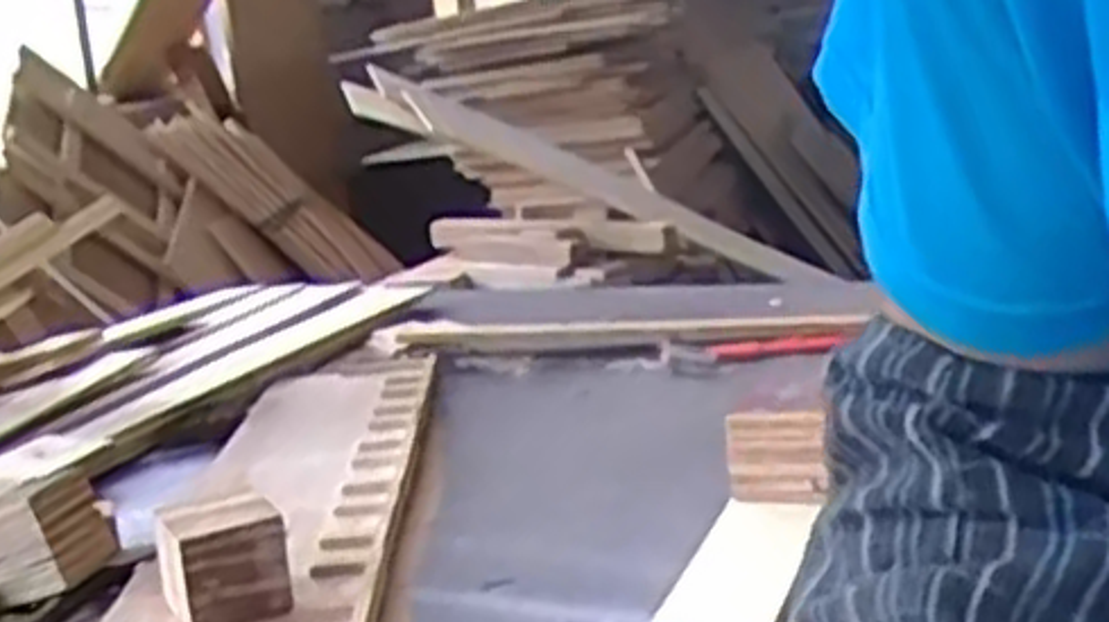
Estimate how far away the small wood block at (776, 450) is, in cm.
113.1
